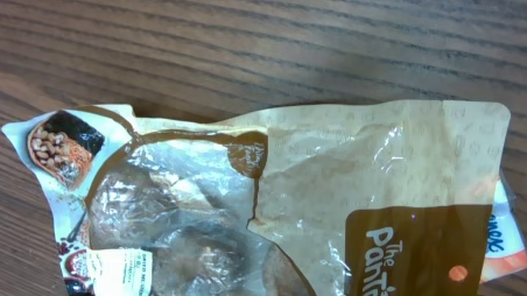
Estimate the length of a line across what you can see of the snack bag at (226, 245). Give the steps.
True span ~ 23.1 cm
Opposite edges: (58, 248), (520, 242)
Span in pixels = sqrt((520 - 58)**2 + (248 - 242)**2) = 462 px
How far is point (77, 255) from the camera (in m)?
0.205
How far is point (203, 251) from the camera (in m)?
0.195
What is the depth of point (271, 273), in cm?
18.5
